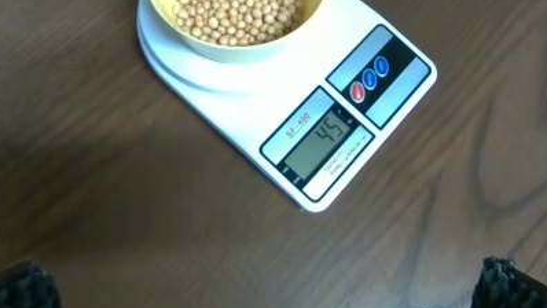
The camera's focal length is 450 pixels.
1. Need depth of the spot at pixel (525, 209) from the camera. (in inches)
12.9 in
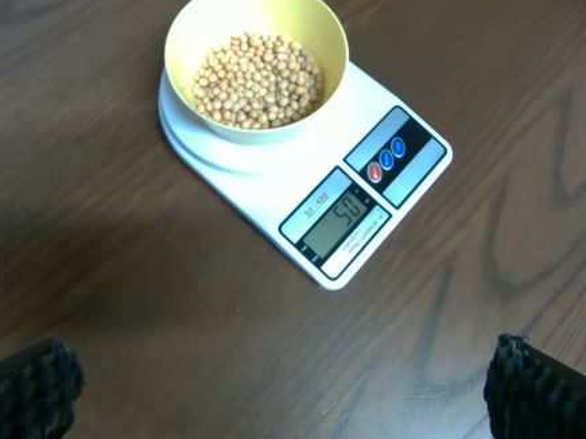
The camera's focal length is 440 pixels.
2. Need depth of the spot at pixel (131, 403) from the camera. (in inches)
11.3 in
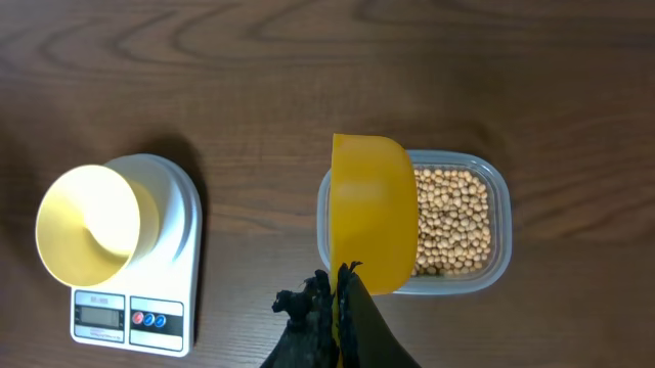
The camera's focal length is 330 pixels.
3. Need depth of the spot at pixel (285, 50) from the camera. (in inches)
15.8 in
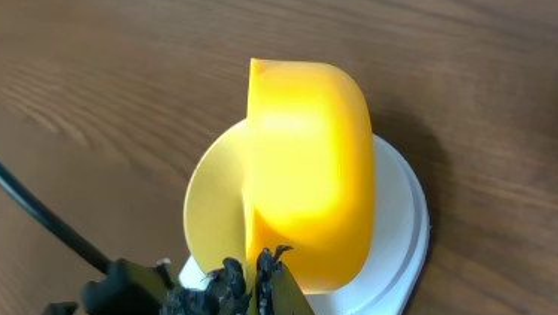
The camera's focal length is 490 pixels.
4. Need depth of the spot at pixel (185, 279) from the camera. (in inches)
14.4 in
